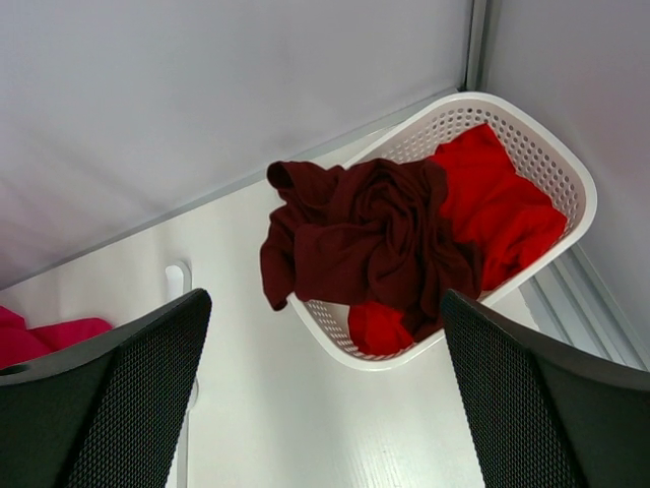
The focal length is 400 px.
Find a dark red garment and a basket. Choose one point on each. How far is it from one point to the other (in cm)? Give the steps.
Dark red garment: pixel (360, 234), depth ≈ 43.6 cm
Basket: pixel (542, 160), depth ≈ 47.2 cm
Offset in the image plane ≈ 24.0 cm
Depth offset = 47.2 − 43.6 = 3.6 cm
Distance = √(offset in the image plane² + depth offset²) = √(24.0² + 3.6²) = 24.3 cm
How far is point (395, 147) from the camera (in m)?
0.53
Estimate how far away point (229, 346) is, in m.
0.56
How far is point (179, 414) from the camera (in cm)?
12.0
